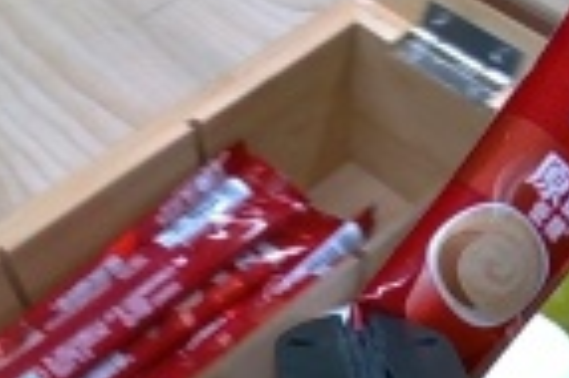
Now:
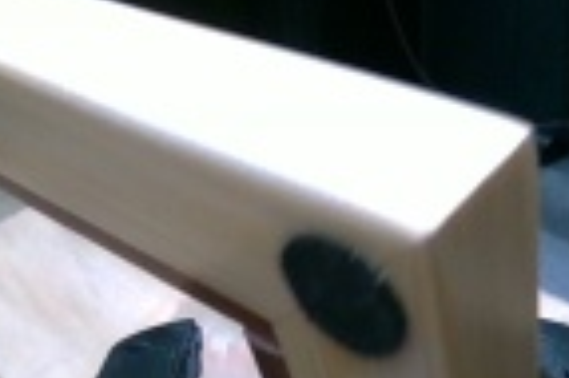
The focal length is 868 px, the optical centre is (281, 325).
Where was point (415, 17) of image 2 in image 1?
out of view
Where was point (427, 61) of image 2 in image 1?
out of view
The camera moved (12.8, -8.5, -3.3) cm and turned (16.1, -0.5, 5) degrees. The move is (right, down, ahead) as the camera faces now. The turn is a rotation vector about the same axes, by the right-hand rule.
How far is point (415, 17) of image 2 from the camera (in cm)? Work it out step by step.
In image 1: out of view, so can't triangulate
Estimated depth: about 160.9 cm
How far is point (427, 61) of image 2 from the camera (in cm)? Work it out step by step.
In image 1: out of view, so can't triangulate
Estimated depth: about 164.5 cm
